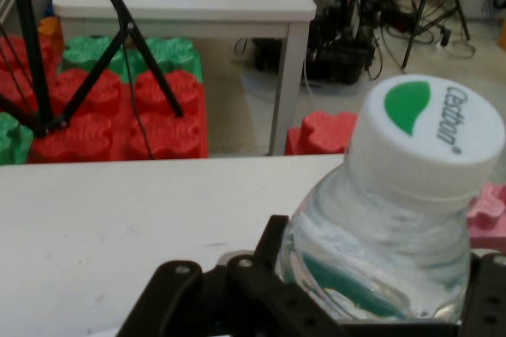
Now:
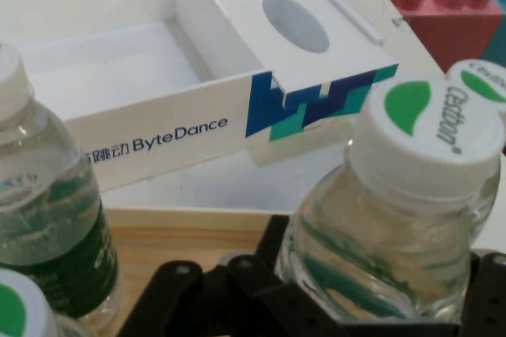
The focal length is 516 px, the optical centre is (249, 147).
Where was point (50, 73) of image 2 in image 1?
out of view
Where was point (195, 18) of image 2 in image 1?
out of view
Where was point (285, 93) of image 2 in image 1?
out of view
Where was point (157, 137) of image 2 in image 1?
out of view
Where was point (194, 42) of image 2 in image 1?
out of view
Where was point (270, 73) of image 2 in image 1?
out of view
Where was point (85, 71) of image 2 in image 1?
out of view
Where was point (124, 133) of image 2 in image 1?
out of view
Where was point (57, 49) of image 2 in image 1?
out of view
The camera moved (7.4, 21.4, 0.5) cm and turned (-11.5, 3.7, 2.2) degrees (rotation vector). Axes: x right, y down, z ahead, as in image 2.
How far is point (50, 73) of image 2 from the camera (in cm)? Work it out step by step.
Same point in image 1: out of view, so can't triangulate
Estimated depth ≈ 47.1 cm
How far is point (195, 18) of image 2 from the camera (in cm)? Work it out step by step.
Same point in image 1: out of view, so can't triangulate
Estimated depth ≈ 48.9 cm
